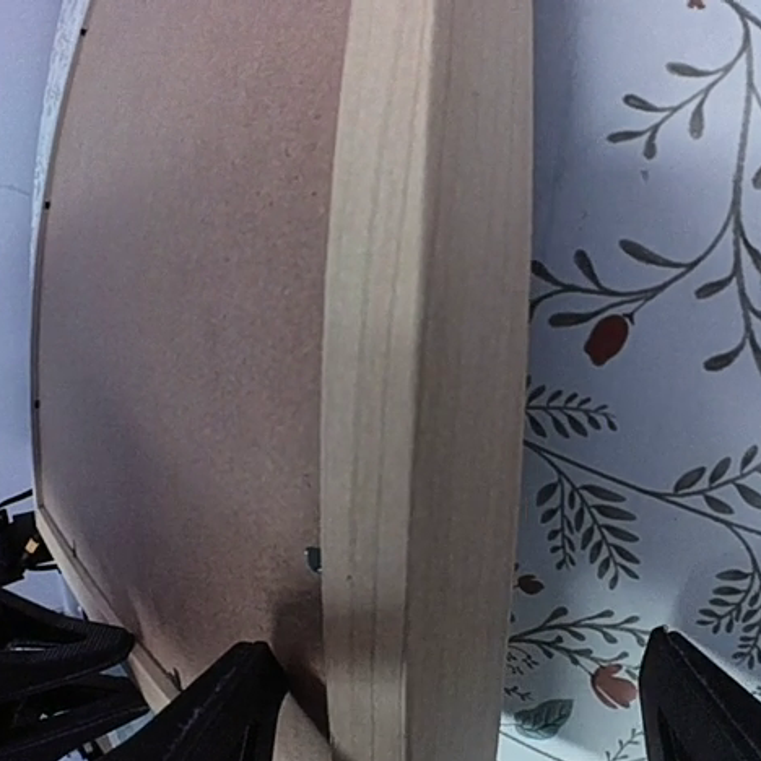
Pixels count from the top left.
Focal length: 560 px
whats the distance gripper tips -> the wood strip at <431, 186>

0.082 meters.

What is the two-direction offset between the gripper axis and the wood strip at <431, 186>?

0.004 meters left, 0.082 meters up.

